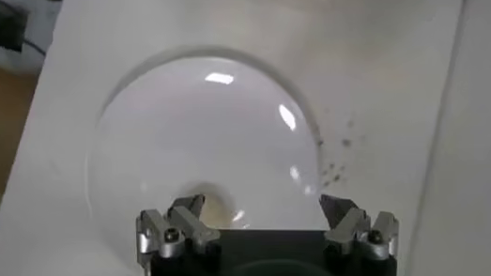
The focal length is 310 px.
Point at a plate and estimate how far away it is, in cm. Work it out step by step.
Location: (197, 131)
Edges: (90, 162), (311, 137)
Span in pixels = √((311 - 90)² + (162 - 137)²) = 222 px
Actual span ≈ 30.0 cm
Depth = focal length × actual span / span in pixels = 310 × 30.0 / 222 = 41.9 cm
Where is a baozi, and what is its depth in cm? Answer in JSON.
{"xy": [211, 206], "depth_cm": 43.3}
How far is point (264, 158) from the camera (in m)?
0.445
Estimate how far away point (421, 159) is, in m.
0.491
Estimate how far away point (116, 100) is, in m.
0.398
